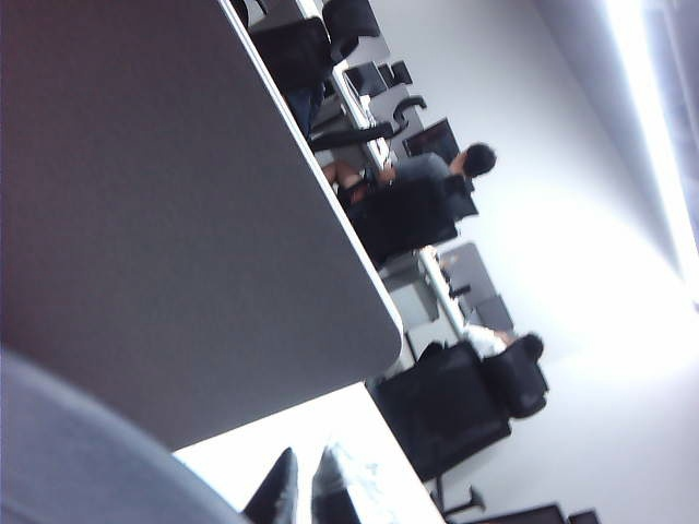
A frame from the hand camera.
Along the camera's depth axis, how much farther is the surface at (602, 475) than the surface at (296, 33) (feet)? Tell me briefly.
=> 6.9 feet behind.
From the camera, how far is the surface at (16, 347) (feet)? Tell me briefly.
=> About 1.3 feet.
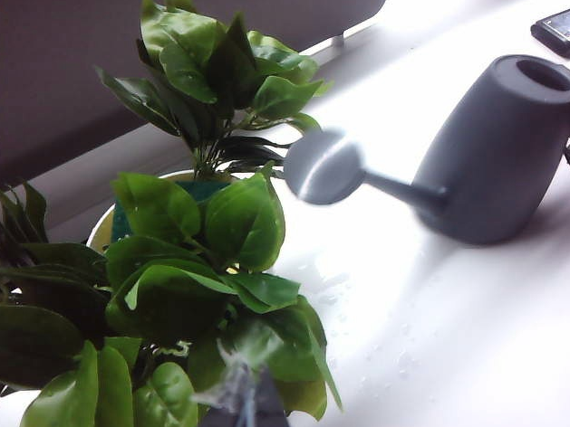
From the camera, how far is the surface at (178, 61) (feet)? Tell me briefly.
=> About 1.0 feet.
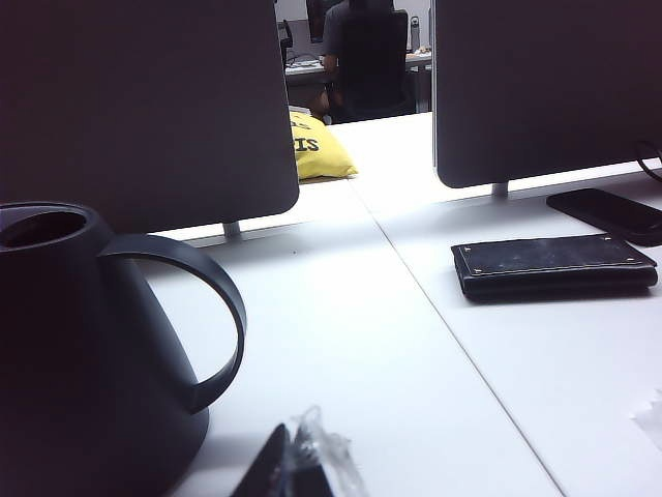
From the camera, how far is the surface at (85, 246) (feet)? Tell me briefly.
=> About 0.8 feet.
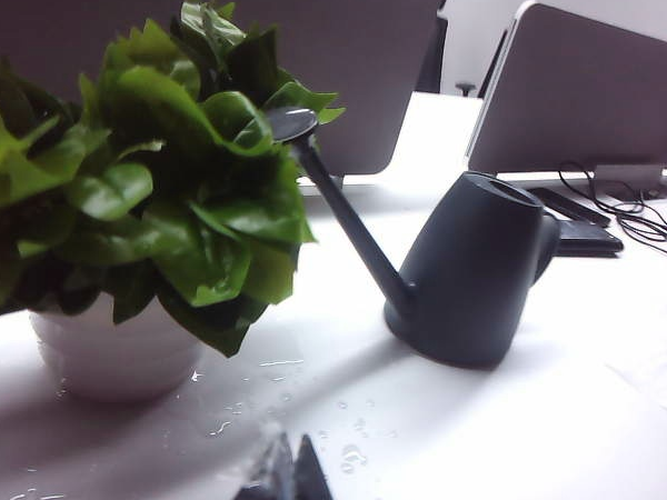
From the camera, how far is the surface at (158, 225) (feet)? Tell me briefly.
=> About 0.7 feet.
